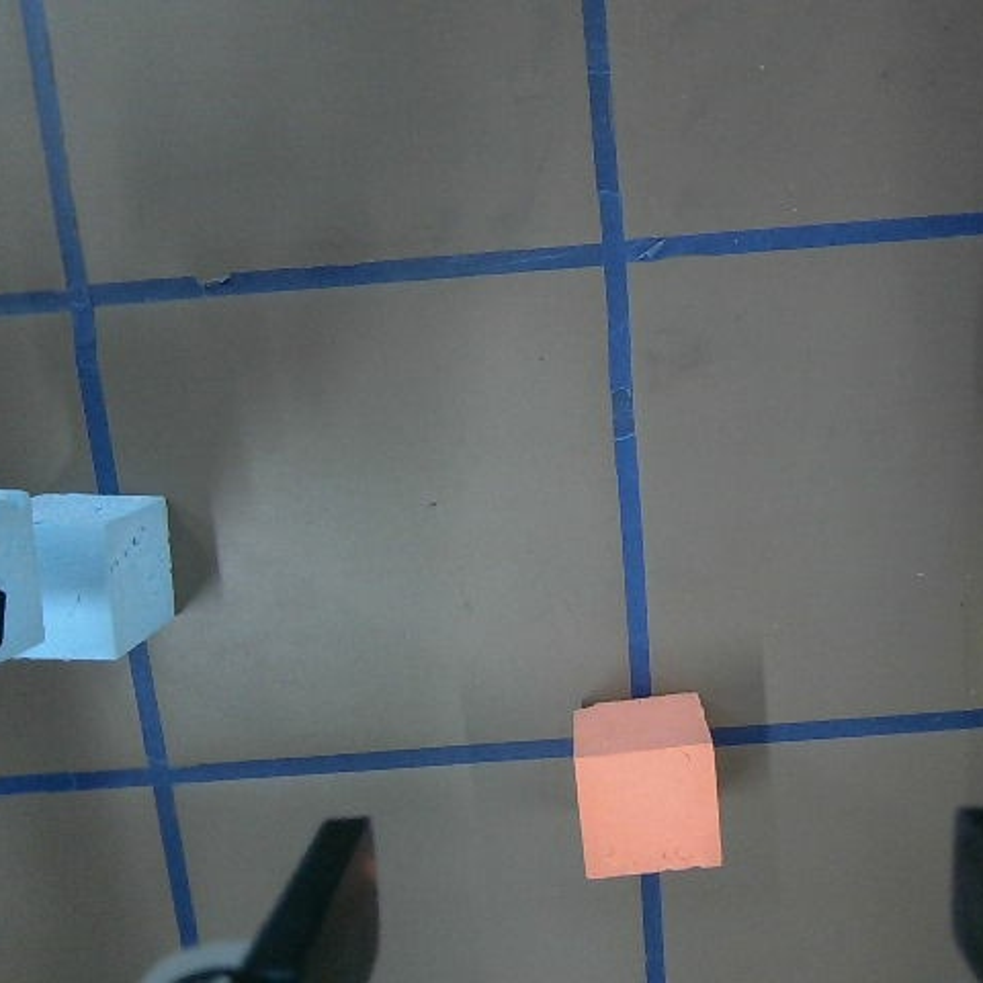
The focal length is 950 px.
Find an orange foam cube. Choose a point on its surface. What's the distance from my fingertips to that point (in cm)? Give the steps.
Where the fingertips would meet: pixel (657, 834), depth ≈ 16.0 cm
Orange foam cube: pixel (646, 758), depth ≈ 41.1 cm
Forward = object depth − fingertip depth = 41.1 − 16.0 = 25.1 cm
Right of the fingertips ≈ 1.3 cm
Down from the fingertips ≈ 5.8 cm
Distance = √(forward² + right² + down²) = √(25.1² + 1.3² + 5.8²) = 25.8 cm
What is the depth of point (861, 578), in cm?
45.7
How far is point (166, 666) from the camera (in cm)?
46.6
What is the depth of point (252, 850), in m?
0.485
